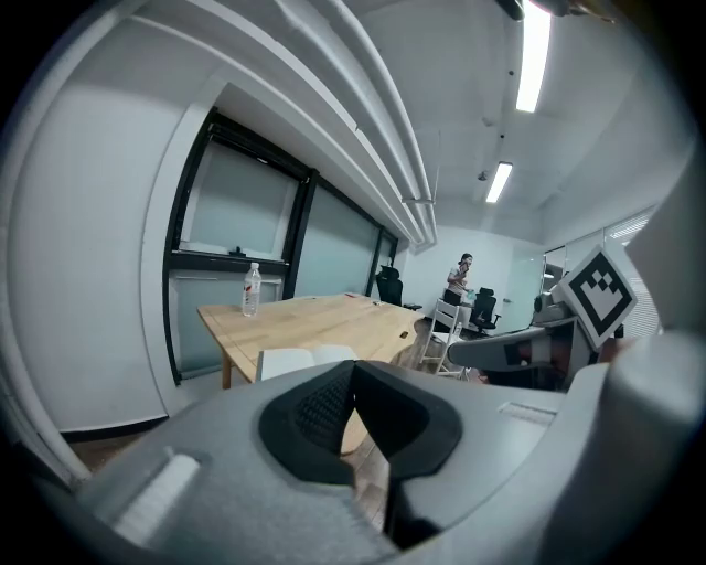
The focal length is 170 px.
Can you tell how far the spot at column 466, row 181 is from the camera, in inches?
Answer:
Looks like 111.4 inches.
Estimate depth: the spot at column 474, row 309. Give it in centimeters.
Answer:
Looks like 331.7 centimeters.
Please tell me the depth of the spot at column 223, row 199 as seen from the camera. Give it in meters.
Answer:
The spot at column 223, row 199 sits about 0.845 meters away.
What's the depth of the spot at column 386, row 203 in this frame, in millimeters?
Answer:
2103 millimeters from the camera.
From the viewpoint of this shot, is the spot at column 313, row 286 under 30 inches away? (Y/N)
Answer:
N.
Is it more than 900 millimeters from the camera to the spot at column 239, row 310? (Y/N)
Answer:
N.
